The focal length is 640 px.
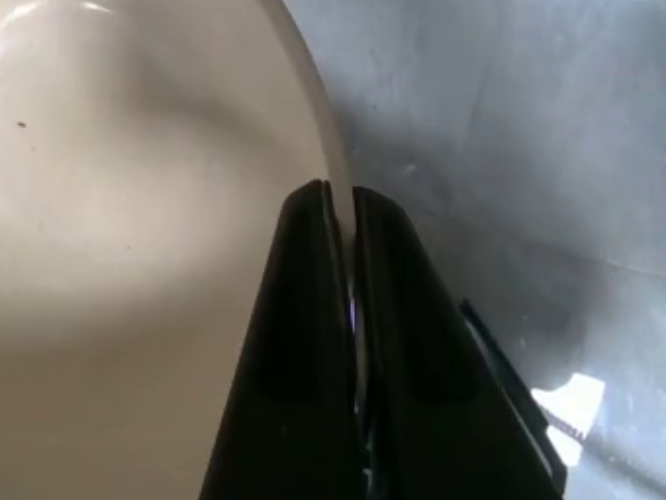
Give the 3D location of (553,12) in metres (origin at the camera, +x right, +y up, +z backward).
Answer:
(0.222, 0.241, -0.653)

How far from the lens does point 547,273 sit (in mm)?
711

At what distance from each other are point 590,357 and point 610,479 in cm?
14.9

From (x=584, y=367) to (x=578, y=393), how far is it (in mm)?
32

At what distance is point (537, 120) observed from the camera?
67.8 centimetres

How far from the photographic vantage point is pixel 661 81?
65.1cm

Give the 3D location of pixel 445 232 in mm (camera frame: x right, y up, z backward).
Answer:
(123, 20, -721)

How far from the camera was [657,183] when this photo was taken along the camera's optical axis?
26.46 inches

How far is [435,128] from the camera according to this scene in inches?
27.45

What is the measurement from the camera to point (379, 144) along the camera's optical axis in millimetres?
711

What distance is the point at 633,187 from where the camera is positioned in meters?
0.677

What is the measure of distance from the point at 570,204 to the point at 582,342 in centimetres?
15.3

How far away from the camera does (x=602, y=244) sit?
2.279 ft

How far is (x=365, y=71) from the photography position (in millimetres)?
696

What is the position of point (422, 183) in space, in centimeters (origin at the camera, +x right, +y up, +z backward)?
(9.7, 7.4, -71.3)

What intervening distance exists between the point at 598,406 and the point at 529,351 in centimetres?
9.6

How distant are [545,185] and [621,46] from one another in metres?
0.156

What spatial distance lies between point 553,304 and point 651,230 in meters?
0.125
